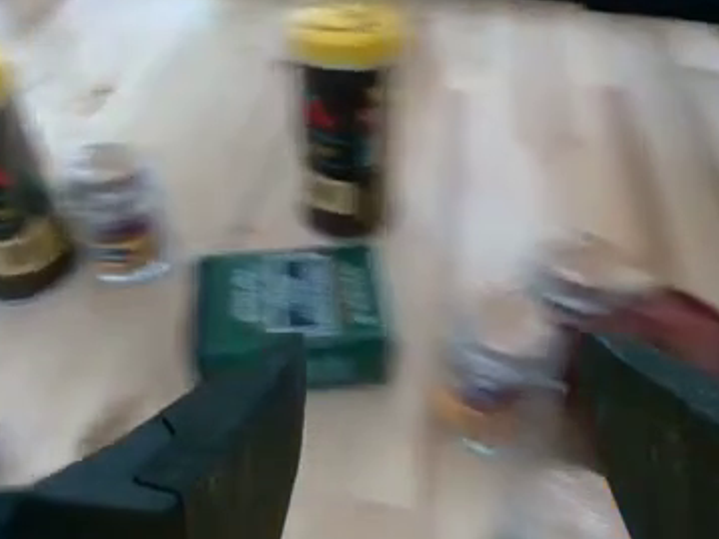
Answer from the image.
In the wrist camera image, does the green box at (303, 291) need to be moved right or left to be at the small cork-topped jar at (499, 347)?
1. left 2. right
2.
Is the small cork-topped jar under 2cm across?
1. Yes 2. No
2.
